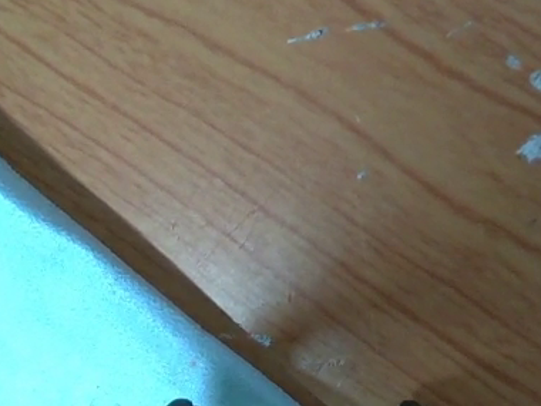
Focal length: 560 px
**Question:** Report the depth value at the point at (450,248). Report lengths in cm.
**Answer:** 8.6 cm.

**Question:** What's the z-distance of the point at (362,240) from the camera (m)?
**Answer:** 0.091 m.

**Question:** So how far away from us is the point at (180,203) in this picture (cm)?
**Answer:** 10.2 cm.

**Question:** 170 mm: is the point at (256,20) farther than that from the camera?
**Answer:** Nope.

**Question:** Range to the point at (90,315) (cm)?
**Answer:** 11.0 cm.

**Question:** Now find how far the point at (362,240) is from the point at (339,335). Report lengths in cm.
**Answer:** 1.8 cm.

